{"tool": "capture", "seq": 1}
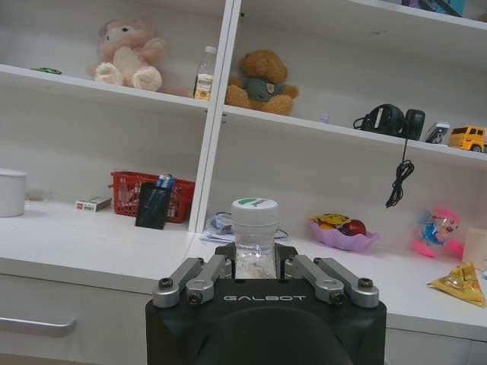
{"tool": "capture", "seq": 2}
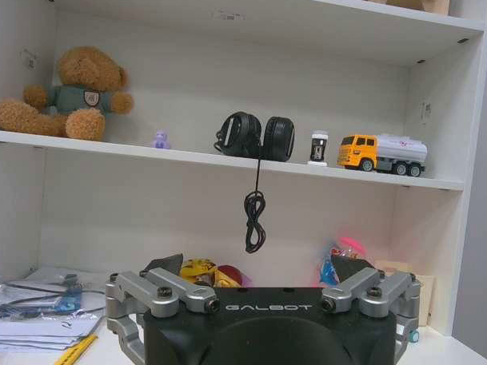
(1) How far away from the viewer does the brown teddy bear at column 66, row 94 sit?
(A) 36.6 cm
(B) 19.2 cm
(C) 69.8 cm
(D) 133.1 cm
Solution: (C)
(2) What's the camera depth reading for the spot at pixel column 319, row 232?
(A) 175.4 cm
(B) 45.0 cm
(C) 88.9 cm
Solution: (C)
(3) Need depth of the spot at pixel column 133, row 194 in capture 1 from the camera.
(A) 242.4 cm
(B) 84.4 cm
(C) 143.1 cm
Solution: (B)
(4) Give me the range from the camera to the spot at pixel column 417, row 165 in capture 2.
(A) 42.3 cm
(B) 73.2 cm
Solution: (B)
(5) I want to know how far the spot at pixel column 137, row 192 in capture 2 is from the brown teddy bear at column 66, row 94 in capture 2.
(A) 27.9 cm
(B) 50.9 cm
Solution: (A)
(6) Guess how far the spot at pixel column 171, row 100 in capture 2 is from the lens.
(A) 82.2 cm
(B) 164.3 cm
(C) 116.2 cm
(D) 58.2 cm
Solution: (A)
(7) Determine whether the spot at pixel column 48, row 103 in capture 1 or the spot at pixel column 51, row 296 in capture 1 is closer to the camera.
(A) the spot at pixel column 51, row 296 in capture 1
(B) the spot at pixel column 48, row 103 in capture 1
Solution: (A)
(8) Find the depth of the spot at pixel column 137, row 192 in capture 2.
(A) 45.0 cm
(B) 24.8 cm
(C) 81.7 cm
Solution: (C)
